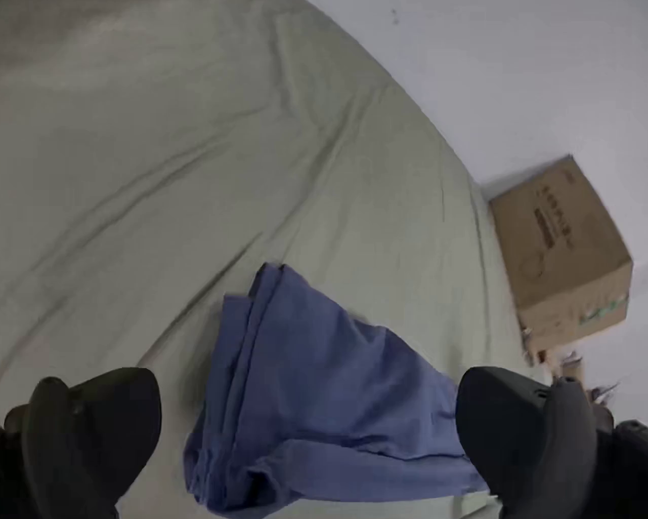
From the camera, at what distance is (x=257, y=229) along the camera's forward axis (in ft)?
0.765

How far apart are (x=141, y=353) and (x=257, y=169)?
0.617 feet

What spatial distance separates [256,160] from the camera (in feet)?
0.862

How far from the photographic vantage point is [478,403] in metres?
0.074

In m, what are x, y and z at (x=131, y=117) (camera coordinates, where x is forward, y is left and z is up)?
(0.180, 0.157, 0.114)

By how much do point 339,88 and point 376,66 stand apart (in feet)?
1.540

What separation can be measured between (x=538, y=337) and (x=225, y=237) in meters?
1.319

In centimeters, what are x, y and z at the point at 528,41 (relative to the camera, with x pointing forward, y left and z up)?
(64.0, -73.4, 73.8)

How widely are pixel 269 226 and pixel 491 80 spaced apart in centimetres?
106.6

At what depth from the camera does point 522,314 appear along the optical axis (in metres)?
0.895

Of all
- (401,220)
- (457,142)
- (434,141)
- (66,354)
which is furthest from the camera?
(457,142)

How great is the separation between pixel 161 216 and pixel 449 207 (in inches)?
25.92

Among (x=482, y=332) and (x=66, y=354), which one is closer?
(x=66, y=354)

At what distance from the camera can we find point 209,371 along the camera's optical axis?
15.8cm

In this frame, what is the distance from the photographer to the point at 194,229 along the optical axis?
0.631 feet

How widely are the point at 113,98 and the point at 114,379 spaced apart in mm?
232

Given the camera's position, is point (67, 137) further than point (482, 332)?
No

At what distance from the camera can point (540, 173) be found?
3.432ft

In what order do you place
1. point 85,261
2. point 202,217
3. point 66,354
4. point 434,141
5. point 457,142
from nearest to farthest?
1. point 66,354
2. point 85,261
3. point 202,217
4. point 434,141
5. point 457,142

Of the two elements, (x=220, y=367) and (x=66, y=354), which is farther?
(x=220, y=367)

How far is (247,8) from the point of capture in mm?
405

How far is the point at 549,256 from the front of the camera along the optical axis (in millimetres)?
886

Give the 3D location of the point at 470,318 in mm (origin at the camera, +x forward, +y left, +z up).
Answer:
(502, -281, -115)
